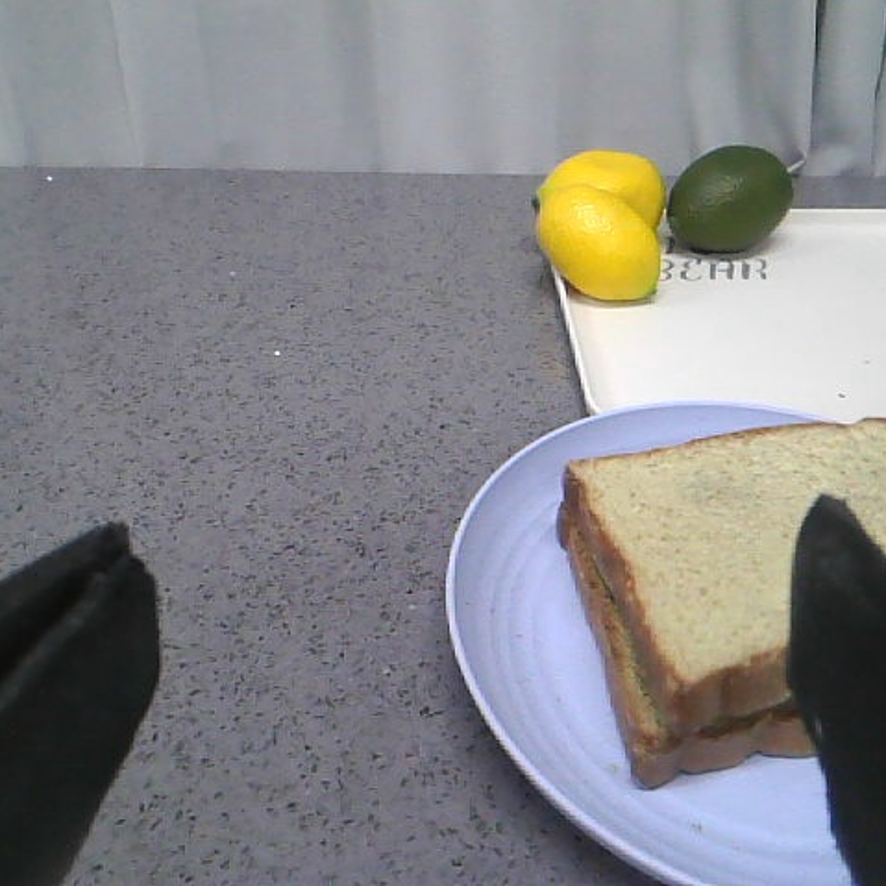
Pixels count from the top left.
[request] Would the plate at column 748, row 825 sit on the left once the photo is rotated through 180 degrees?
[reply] yes
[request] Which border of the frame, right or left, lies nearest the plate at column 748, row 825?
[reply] right
